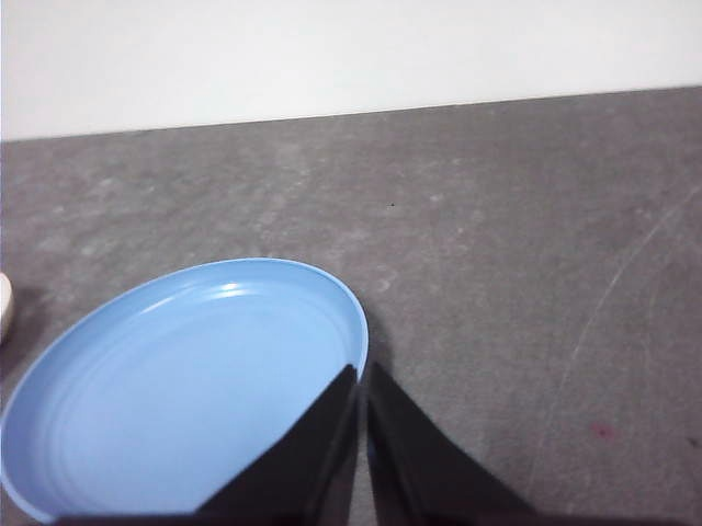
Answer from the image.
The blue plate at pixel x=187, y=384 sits 11.8 in from the camera.
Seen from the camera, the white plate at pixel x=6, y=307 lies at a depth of 13.9 in.
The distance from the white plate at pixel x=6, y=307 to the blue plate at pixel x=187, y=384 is 6.4 in.
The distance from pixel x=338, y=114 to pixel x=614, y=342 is 21.2 in.
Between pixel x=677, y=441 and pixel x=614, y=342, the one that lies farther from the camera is pixel x=614, y=342.
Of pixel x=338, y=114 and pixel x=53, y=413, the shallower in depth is pixel x=53, y=413.
